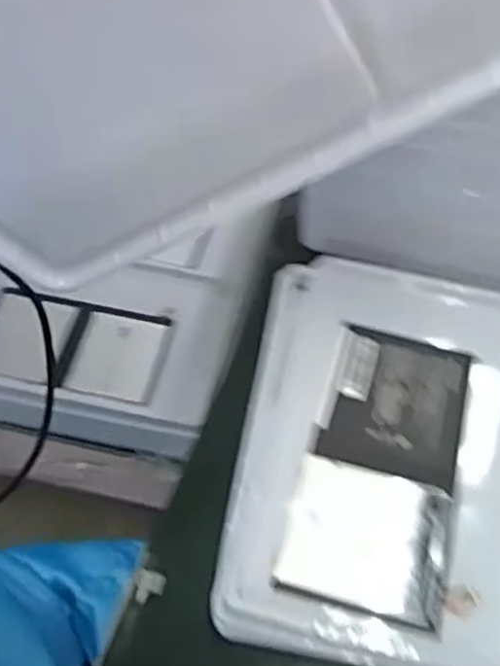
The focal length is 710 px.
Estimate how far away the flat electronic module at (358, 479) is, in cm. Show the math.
Opposite edges: (417, 340), (348, 610)
Actual span ~ 16.9 cm
Apparent span = sqrt((417 - 348)**2 + (610 - 340)**2) = 279 px
Depth = focal length * actual span / apparent span = 710 * 16.9 / 279 = 43.0 cm
